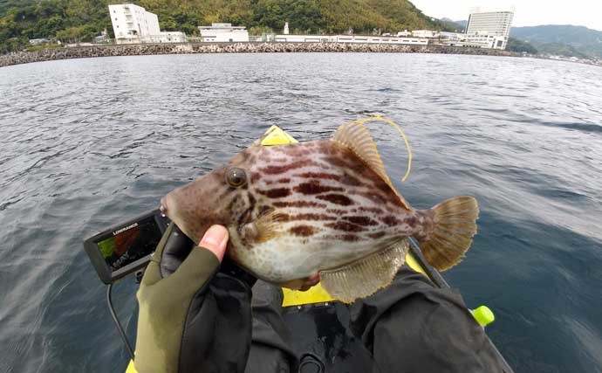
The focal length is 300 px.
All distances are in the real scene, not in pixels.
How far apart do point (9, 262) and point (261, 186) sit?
24.4 ft

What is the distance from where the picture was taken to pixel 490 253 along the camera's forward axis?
5.74 m

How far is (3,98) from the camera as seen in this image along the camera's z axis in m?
25.2

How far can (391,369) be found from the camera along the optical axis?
8.40 ft

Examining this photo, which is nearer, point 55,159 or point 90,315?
point 90,315

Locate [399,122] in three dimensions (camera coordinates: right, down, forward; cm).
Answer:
(479, -311, 1451)

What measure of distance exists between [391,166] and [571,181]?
508 cm

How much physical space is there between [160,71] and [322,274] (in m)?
47.3

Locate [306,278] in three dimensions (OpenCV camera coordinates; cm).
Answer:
(4, 62, 202)

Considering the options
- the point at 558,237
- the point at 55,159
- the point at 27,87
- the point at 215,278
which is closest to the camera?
the point at 215,278

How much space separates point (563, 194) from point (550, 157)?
3.11 meters

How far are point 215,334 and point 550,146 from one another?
14.2m

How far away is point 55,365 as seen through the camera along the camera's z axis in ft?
13.2

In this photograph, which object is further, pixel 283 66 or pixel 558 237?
pixel 283 66

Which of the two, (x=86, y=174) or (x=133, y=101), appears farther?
(x=133, y=101)

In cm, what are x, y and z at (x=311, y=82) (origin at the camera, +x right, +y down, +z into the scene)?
(111, -1058, 3031)

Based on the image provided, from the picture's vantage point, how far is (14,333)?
4.58 m

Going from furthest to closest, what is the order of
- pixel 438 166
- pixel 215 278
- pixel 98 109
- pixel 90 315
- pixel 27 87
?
pixel 27 87 → pixel 98 109 → pixel 438 166 → pixel 90 315 → pixel 215 278

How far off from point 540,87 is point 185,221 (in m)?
37.7

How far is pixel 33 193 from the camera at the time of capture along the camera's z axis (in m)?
8.95

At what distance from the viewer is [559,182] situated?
28.3 ft

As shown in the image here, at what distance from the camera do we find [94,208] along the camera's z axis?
798 cm

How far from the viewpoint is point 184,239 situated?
2.18 metres
